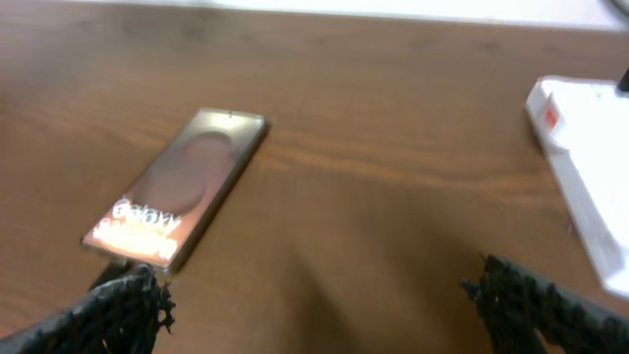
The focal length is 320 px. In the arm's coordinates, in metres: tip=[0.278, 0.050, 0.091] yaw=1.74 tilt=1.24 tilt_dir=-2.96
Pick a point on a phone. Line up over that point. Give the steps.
Phone: at (149, 230)
Where the gripper would land: below the image
Offset right in the image ≈ -0.116 m
Offset up in the image ≈ 0.088 m
Image right, in the arm's axes = (cos(yaw), sin(yaw)) = (cos(1.74), sin(1.74)) = (-0.168, 0.986)
Image up, in the arm's axes = (-sin(yaw), cos(yaw)) = (-0.986, -0.168)
Move = offset right × image right + offset up × image up = -0.116 × (-0.168, 0.986) + 0.088 × (-0.986, -0.168) = (-0.067, -0.129) m
New position = tip + move = (0.278, 0.050) + (-0.067, -0.129) = (0.211, -0.079) m
Length of the move = √((-0.067)² + (-0.129)²) = 0.145 m
Lined up before moving (within 0.02 m)? 0.145 ≥ 0.02, so no
